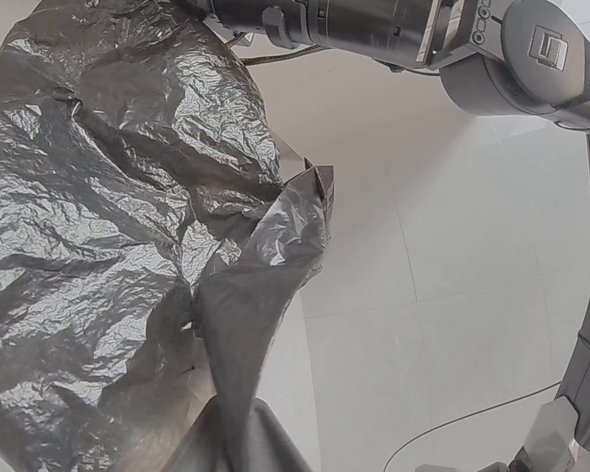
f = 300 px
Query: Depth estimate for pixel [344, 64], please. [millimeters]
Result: Around 706 millimeters.
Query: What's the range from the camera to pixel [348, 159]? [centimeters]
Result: Maybe 110.8 centimeters.
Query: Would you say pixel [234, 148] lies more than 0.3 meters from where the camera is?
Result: No
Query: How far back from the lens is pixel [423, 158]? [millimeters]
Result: The depth is 993 millimeters.
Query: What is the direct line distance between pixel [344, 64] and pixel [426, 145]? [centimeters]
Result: Looks like 44.6 centimeters.
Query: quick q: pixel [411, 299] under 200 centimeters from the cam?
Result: Yes
